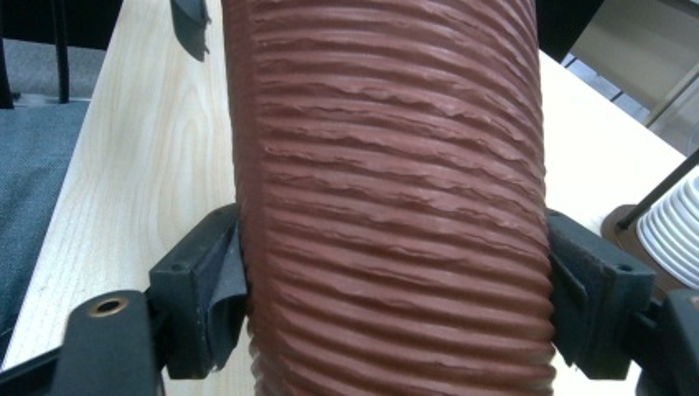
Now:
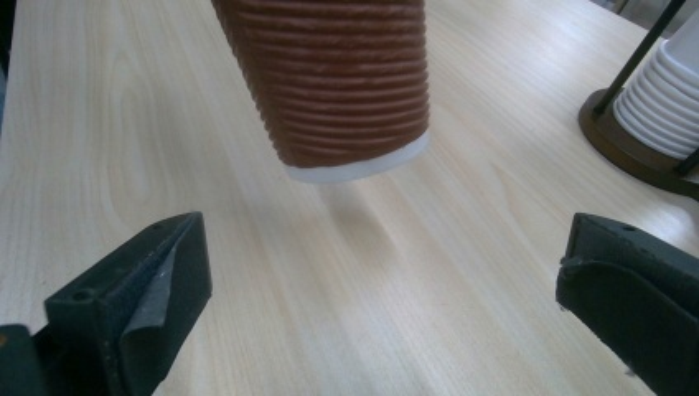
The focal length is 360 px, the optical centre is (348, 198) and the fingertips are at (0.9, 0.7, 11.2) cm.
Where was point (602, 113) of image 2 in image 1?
[625, 228]
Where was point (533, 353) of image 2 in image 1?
out of view
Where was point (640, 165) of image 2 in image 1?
[659, 289]
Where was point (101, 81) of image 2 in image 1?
[170, 109]
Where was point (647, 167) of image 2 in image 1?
[663, 292]
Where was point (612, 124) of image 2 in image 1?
[634, 242]
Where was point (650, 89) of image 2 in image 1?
[674, 217]
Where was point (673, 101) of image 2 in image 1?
[695, 234]
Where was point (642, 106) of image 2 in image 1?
[664, 231]
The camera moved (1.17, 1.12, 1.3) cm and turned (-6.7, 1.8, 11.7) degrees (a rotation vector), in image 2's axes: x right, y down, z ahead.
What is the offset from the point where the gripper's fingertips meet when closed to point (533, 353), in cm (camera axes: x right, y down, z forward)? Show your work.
In image 1: out of view, so can't triangulate
Depth ≈ 15.1 cm
Right of the camera = (x − centre x) × depth ÷ focal length = (533 − 348) × 15.1 ÷ 360 = 7.8 cm
Down from the camera = (y − centre y) × depth ÷ focal length = (353 − 198) × 15.1 ÷ 360 = 6.5 cm
Offset = (right, down, depth) − fingertips = (7.8, 6.5, 15.1) − (0.9, 0.7, 11.2) = (6.9, 5.8, 3.9) cm
Between the fingers? no
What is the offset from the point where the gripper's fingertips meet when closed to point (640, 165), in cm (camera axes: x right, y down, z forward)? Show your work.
In image 1: (659, 289)
Lens distortion: small
Corrected for the turn = (659, 289) rotated by (6.7, -1.8, -11.7) degrees = (644, 183)
Disparity in y = 183 − 165 = 18 px
Pixels from centre = 183 − 198 = -15 px
Depth = (focal length × move down − pixels from centre × move ahead) ÷ disparity = (360 × 1.12 − (-15) × 1.3) ÷ 18 = (403.2 − (-19.5)) ÷ 18 = 422.7 ÷ 18 = 23.5 cm
Right of the camera ≈ 19.3 cm
Down from the camera ≈ -2.1 cm
Offset = (right, down, depth) − fingertips = (19.3, -2.1, 23.5) − (0.9, 0.7, 11.2) = (18.4, -2.8, 12.3) cm
Between the fingers? no
